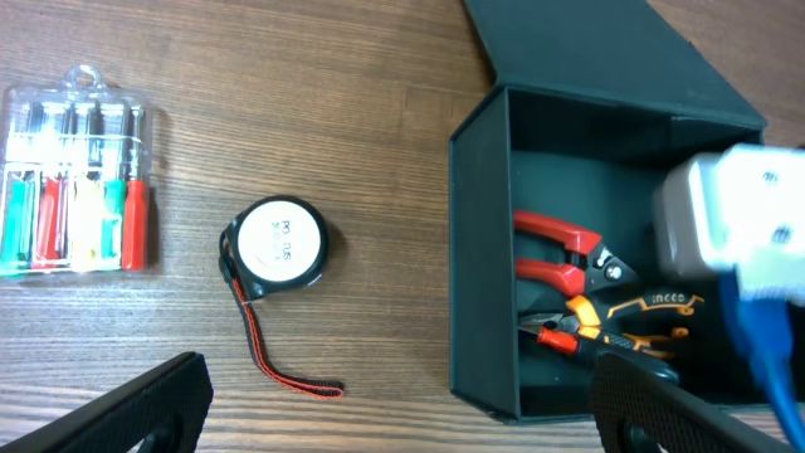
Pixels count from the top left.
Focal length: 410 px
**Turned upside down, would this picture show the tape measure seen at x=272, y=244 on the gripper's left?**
no

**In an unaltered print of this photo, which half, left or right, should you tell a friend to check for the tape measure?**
left

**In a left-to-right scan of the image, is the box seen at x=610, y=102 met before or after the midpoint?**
after

